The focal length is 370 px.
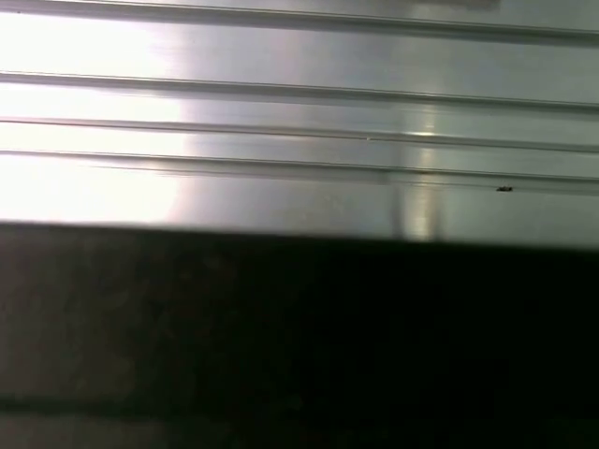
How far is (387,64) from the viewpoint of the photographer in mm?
194

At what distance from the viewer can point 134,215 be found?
196 millimetres

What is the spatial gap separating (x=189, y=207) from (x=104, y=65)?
3.37 inches

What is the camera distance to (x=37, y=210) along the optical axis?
0.637 feet

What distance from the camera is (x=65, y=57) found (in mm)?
191

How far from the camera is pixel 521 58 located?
197 millimetres

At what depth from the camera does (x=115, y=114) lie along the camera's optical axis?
194 millimetres

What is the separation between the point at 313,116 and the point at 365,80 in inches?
1.30

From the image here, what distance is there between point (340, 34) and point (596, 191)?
0.536 feet

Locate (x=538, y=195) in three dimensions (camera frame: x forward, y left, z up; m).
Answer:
(0.201, -0.132, 0.018)

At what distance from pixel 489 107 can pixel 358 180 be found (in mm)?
80

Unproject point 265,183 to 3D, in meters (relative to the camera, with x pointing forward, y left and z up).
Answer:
(0.198, 0.017, 0.024)

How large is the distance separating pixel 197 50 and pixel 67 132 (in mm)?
81

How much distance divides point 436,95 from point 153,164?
15.4cm

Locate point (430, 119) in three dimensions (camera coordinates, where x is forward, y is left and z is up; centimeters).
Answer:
(19.8, -7.1, 5.8)

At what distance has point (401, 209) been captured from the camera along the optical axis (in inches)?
7.90

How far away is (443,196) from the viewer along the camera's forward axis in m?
0.200

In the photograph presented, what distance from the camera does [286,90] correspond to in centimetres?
19.4
